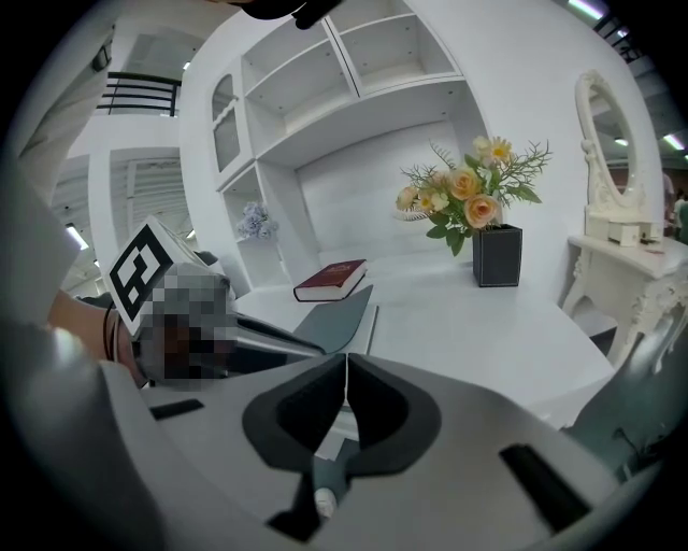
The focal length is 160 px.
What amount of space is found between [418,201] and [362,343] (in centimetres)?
23.2

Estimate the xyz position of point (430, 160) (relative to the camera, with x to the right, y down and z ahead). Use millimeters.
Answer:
(312, -430, 498)

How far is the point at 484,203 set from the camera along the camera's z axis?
147 mm

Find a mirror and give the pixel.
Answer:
(607, 145)

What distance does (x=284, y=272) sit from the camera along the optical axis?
0.90 meters

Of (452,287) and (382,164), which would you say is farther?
(382,164)

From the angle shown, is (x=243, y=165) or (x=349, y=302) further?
(x=243, y=165)

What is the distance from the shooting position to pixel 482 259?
0.887ft

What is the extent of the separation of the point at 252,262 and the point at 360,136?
735 millimetres

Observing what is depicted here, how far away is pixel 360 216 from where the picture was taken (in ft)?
2.21

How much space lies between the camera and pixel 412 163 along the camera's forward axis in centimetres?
52.5

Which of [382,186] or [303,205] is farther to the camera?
[303,205]

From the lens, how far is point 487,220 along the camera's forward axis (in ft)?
0.50

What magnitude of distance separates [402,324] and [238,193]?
895mm

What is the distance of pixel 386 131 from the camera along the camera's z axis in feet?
1.64

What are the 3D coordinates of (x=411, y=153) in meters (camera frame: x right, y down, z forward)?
(0.243, -0.465, 0.511)

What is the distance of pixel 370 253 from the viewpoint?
714 millimetres
